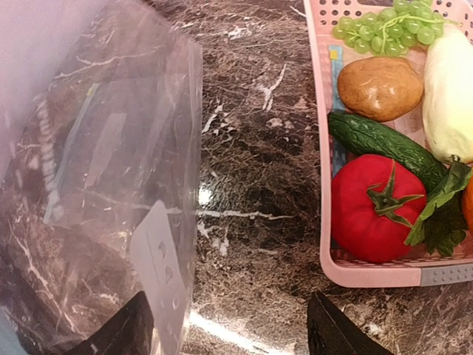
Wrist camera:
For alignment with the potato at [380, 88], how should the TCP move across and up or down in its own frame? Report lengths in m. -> right: 0.129 / up: 0.078
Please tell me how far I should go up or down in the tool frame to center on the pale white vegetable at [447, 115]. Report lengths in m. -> up: 0.070
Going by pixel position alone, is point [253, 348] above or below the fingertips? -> below
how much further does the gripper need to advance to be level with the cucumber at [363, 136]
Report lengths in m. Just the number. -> 0.129
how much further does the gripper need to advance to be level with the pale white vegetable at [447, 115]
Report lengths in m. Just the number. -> 0.087
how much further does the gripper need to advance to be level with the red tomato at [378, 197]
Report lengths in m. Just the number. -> 0.066
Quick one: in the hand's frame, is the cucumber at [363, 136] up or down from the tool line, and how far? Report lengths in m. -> up: 0.036
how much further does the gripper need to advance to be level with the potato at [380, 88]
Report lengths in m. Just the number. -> 0.137
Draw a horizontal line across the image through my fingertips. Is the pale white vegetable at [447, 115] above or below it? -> above
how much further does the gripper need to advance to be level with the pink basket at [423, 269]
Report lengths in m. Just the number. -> 0.017
